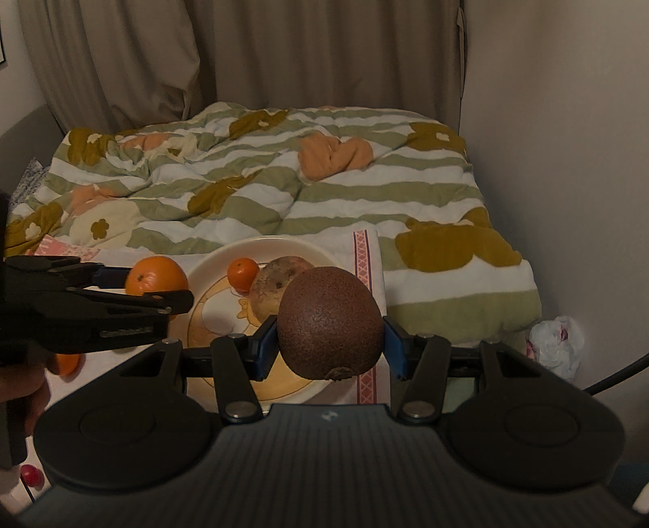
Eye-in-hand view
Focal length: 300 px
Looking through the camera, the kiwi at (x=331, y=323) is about 0.119 metres away.
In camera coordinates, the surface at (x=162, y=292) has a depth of 0.197 metres.
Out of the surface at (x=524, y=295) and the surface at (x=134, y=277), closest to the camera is the surface at (x=134, y=277).
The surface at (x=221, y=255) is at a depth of 0.337 metres.
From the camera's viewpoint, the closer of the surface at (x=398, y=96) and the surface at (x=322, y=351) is the surface at (x=322, y=351).
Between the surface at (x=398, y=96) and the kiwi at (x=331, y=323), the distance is 1.400 metres.
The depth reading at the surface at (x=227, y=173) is 0.856 metres.
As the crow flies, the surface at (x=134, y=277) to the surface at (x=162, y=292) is 0.040 metres.
